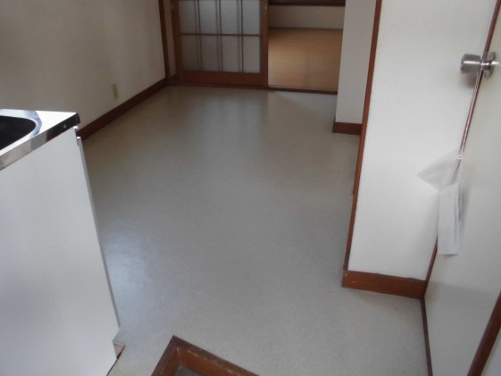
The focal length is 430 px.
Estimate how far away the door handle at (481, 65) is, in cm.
105.5
